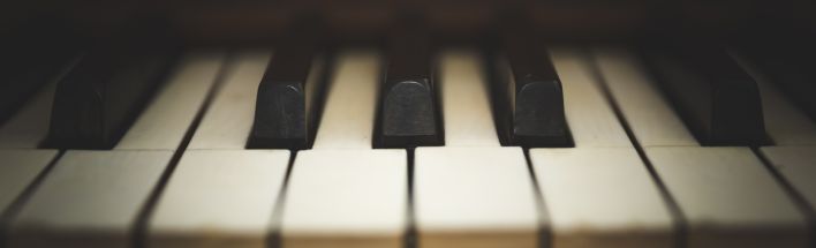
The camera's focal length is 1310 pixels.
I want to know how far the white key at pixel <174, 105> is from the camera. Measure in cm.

I'd estimate 31.5 cm.

